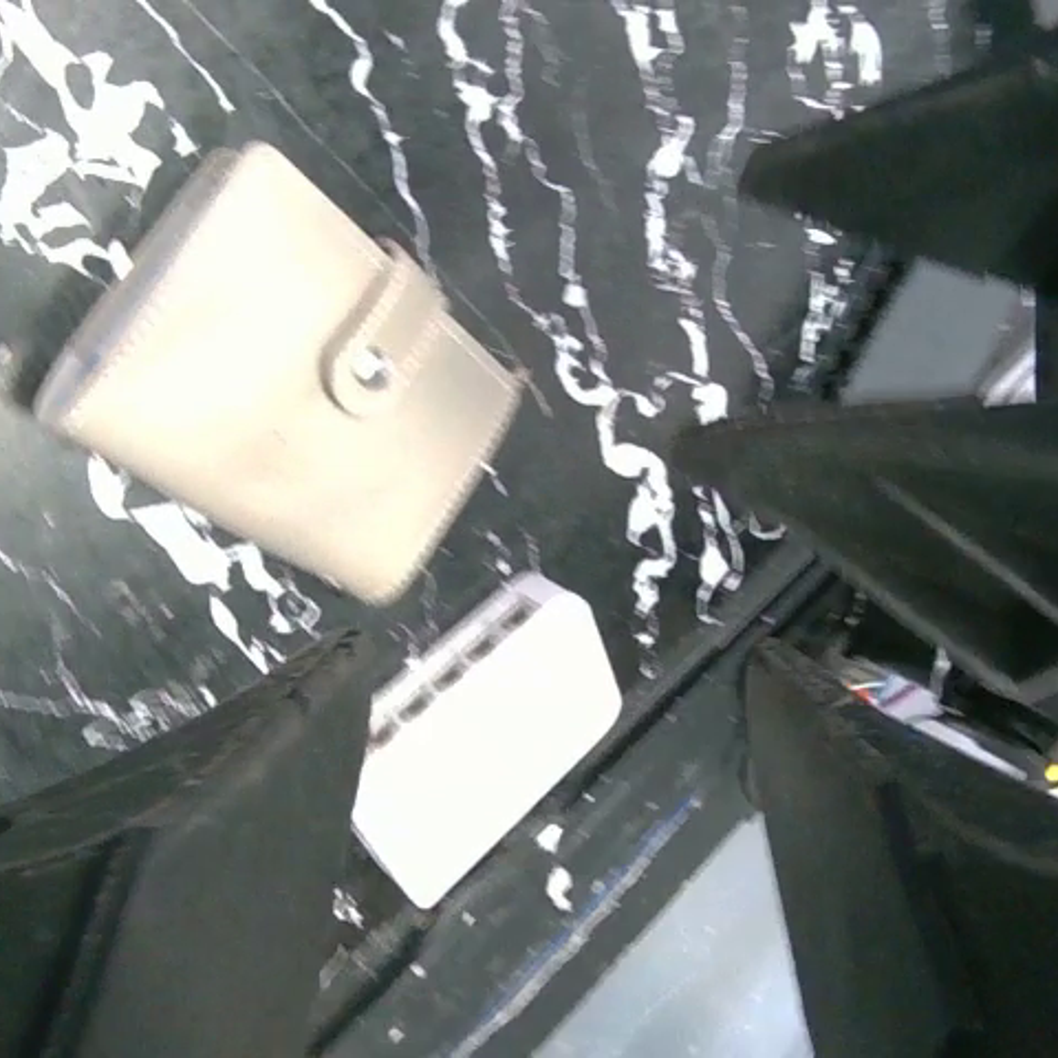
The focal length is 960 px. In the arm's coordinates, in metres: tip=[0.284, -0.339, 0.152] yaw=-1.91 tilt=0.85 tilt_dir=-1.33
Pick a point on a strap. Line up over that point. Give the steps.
Strap: pixel (375, 358)
Going straight down, the gripper lands at: (229, 461)
Error right in the picture: about 0.039 m
Error up in the picture: about 0.018 m
Picture right, in the arm's axes = (cos(yaw), sin(yaw)) = (cos(-1.91), sin(-1.91)) = (-0.333, -0.943)
Picture up, in the arm's axes = (-sin(yaw), cos(yaw)) = (0.943, -0.333)
Move = error right * picture right + error up * picture up = 0.039 * (-0.333, -0.943) + 0.018 * (0.943, -0.333) = (0.004, -0.043) m
Goal = tip + move = (0.284, -0.339) + (0.004, -0.043) = (0.288, -0.382) m
Distance to move = sqrt(0.004^2 + (-0.043)^2) = 0.043 m
Already lined up (within 0.02 m)? 0.043 >= 0.02, so no
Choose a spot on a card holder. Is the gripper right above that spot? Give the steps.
Card holder: pixel (272, 373)
Going straight down, the gripper lands at: (229, 461)
Error right in the picture: about 0.014 m
Error up in the picture: about 0.019 m
Picture right, in the arm's axes = (cos(yaw), sin(yaw)) = (cos(-1.91), sin(-1.91)) = (-0.333, -0.943)
Picture up, in the arm's axes = (-sin(yaw), cos(yaw)) = (0.943, -0.333)
Move = error right * picture right + error up * picture up = 0.014 * (-0.333, -0.943) + 0.019 * (0.943, -0.333) = (0.013, -0.020) m
Goal = tip + move = (0.284, -0.339) + (0.013, -0.020) = (0.297, -0.359) m
Distance to move = sqrt(0.013^2 + (-0.020)^2) = 0.024 m
Lined up (within 0.02 m)? 0.024 >= 0.02, so no
